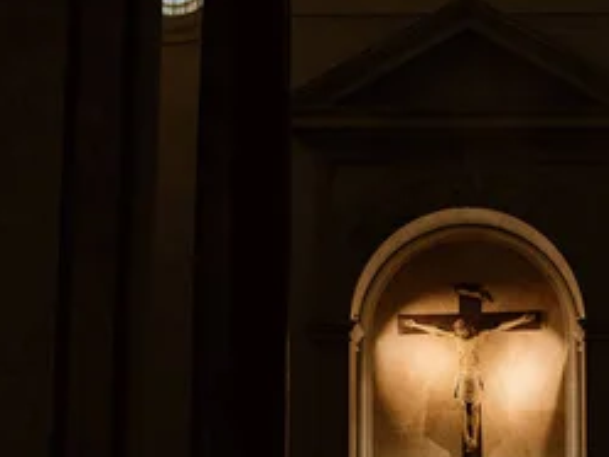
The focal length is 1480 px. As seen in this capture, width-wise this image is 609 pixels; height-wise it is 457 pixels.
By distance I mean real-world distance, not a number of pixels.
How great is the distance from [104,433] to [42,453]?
15.6 inches

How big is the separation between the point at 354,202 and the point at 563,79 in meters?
2.92

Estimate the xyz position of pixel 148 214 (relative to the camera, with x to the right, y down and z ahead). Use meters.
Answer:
(-1.03, -0.08, 9.99)

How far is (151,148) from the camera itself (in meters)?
10.1

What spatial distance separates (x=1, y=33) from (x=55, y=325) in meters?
2.00

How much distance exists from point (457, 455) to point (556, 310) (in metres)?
2.23

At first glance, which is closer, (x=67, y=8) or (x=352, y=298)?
(x=67, y=8)

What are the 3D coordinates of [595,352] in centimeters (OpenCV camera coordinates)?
(346, 147, 1735)

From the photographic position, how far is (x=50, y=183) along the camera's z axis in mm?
9709

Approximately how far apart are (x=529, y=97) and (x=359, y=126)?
6.80 feet

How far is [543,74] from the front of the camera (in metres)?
17.7

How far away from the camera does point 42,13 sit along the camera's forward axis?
1000cm

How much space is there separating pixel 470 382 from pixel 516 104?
354 cm

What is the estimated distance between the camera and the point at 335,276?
17859 mm

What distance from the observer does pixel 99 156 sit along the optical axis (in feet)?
32.2

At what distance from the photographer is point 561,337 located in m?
18.6

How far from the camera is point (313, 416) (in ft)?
57.7

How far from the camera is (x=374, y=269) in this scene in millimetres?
18363

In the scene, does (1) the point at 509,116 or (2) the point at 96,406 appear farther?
(1) the point at 509,116

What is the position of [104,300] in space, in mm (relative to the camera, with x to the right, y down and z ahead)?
(-1279, 470, 9669)
